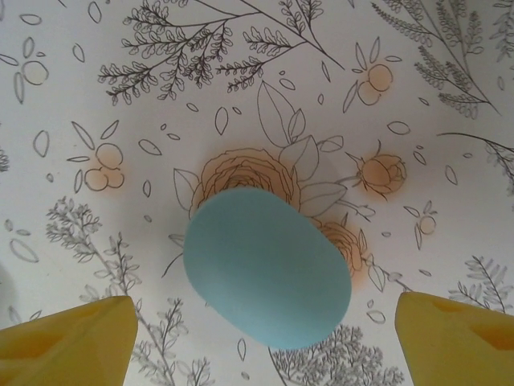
Distance of the charging case at column 267, row 269 from the gripper fingertips?
0.5 in

